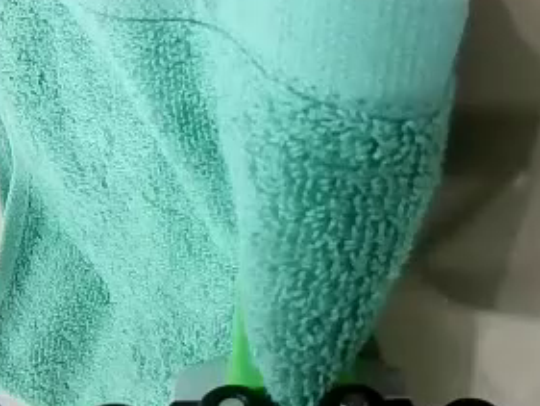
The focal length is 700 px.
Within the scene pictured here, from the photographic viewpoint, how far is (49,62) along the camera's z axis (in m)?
0.18

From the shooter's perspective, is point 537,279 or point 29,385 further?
point 29,385

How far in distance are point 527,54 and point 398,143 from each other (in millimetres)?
28

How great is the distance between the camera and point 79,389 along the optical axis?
8.84 inches

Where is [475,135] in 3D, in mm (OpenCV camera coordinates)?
(38, -12, 124)

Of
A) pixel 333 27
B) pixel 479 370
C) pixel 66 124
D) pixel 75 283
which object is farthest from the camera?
pixel 75 283

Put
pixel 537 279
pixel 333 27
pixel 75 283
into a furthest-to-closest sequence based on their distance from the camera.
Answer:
pixel 75 283 > pixel 537 279 > pixel 333 27

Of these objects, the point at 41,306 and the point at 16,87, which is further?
the point at 41,306

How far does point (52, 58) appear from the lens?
0.588ft

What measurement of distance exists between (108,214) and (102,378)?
0.06 metres

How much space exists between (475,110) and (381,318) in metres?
0.06

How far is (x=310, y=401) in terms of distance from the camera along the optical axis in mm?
120

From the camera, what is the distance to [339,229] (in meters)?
0.11

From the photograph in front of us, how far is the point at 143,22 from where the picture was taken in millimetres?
139

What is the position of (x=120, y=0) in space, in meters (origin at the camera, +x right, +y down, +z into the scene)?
(-0.031, -0.042, 0.139)

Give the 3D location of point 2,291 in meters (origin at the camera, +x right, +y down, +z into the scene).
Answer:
(-0.091, 0.032, 0.227)

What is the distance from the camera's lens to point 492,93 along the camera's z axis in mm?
117

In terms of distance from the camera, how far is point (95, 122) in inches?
6.97

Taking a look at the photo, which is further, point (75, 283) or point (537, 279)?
point (75, 283)

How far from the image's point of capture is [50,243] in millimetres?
216

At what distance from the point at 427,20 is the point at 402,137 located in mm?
18

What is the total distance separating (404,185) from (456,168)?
0.03 m
